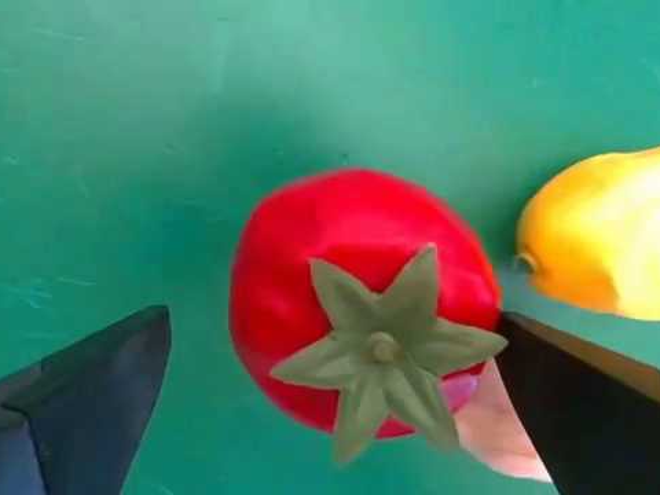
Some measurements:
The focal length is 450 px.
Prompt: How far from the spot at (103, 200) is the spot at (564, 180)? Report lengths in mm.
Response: 137 millimeters.

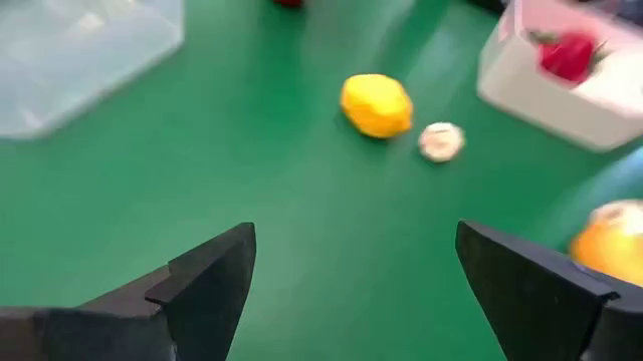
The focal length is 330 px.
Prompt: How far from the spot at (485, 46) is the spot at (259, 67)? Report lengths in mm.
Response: 316 millimeters.

